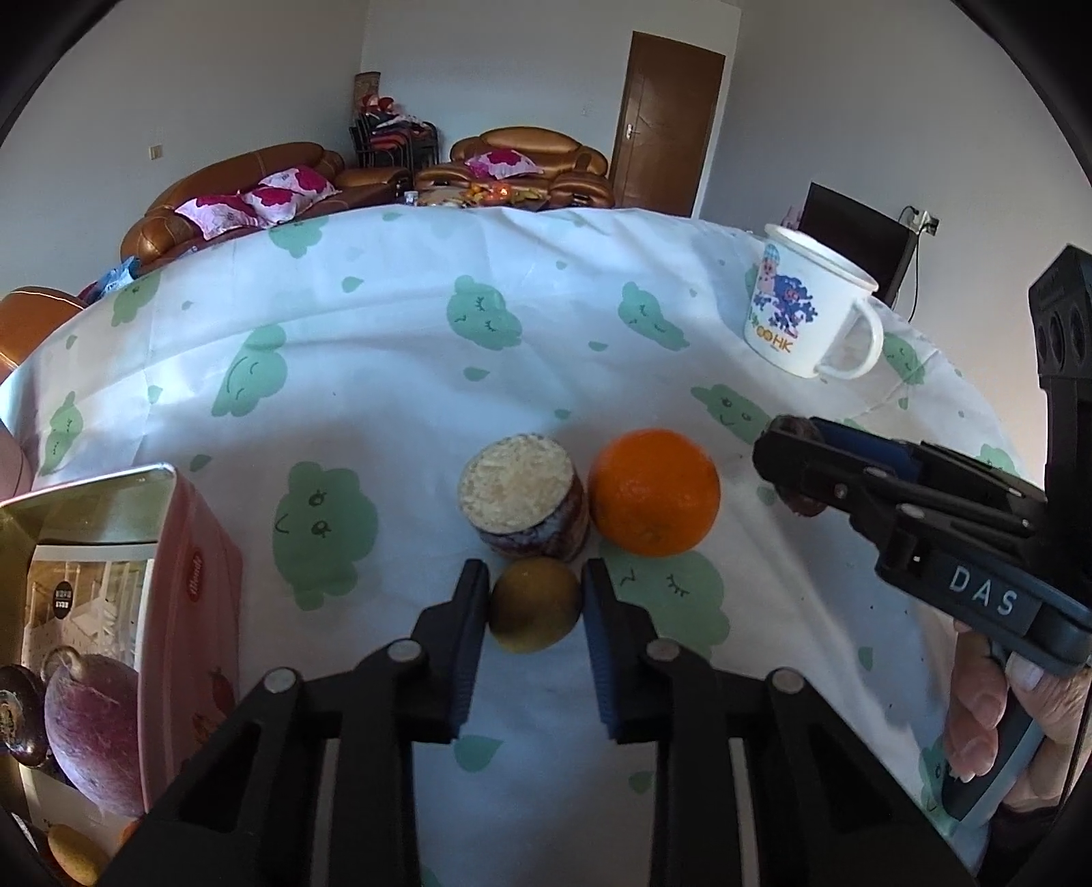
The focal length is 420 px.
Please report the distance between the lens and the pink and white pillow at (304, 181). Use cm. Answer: Approx. 191.8 centimeters.
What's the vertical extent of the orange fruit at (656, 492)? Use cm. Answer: Approx. 4.1 centimeters.
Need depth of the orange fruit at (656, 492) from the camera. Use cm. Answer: Approx. 12.6 centimeters.
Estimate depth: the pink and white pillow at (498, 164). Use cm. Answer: Approx. 254.1 centimeters.
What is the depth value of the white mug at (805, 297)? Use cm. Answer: Approx. 22.5 centimeters.
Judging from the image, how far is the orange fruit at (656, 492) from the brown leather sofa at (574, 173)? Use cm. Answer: Approx. 348.7 centimeters.
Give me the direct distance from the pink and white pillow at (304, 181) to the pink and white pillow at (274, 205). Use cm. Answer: Approx. 48.3 centimeters.
